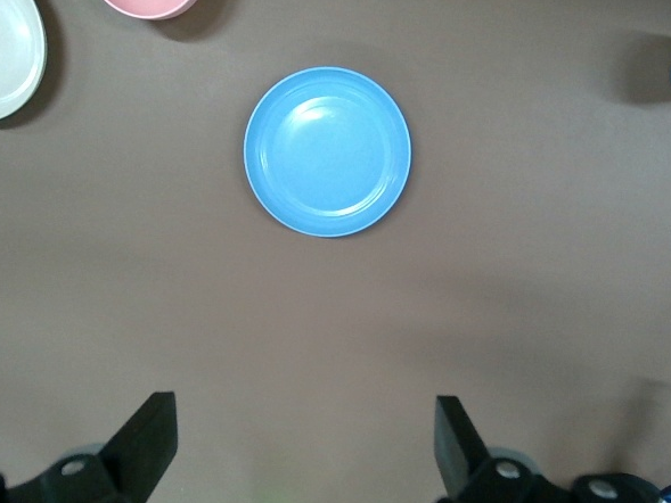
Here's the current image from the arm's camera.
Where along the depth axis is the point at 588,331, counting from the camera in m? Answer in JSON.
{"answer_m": 0.577}
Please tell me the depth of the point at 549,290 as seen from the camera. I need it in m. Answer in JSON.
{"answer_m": 0.567}
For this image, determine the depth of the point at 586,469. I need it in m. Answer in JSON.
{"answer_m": 0.625}
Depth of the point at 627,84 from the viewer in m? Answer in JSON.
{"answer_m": 0.506}
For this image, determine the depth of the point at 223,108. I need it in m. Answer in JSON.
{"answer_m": 0.539}
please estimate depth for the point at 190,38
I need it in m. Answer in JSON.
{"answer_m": 0.522}
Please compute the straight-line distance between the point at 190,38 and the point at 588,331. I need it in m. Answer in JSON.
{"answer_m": 0.626}
